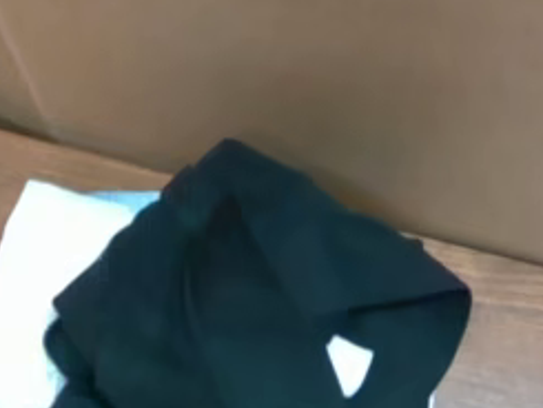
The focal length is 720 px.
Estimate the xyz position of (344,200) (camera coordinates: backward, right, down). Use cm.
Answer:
(-59.3, 5.9, -0.3)

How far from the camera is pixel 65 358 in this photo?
0.42 m

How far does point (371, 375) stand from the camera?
38.6 cm

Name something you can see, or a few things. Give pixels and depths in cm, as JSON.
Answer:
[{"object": "black garment", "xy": [253, 329], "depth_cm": 38.1}, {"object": "beige garment", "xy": [9, 351], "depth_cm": 43.1}]

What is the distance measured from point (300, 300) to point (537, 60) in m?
0.18

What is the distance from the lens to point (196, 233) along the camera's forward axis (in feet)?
1.33

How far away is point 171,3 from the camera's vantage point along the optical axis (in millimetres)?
434

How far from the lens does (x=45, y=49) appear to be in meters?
0.53

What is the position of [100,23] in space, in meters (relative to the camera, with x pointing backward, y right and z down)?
(-0.475, -0.115, -0.122)

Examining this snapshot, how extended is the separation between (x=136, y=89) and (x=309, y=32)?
0.17 m

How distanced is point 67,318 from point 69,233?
2.99 inches

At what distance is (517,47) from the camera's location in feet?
1.25

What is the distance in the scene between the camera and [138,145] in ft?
2.02

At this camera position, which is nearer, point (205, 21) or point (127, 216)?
point (205, 21)

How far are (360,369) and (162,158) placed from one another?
0.30 metres

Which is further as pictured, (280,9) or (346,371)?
(280,9)

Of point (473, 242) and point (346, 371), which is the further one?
point (473, 242)

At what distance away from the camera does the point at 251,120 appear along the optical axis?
52.6 centimetres
